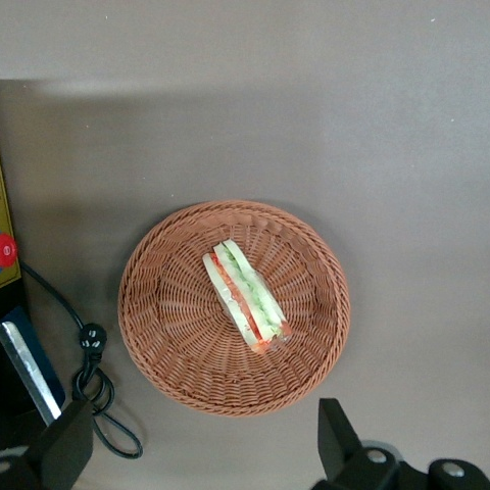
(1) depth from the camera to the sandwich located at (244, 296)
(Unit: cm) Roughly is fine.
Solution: Approximately 45 cm.
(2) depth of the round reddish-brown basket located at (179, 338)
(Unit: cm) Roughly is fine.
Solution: Approximately 55 cm.
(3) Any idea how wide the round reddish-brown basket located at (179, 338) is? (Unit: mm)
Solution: Just about 290 mm.
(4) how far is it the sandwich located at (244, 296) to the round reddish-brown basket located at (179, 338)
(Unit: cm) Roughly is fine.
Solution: About 16 cm apart.
